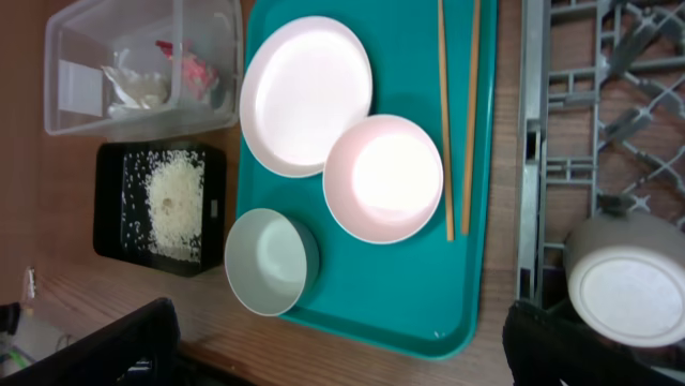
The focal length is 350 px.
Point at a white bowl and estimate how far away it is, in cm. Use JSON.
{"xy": [272, 251], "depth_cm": 44.0}
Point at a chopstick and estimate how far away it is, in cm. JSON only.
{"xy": [447, 212], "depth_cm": 33.1}
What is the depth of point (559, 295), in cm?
28.7
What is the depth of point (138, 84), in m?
0.509
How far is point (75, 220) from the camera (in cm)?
69.3
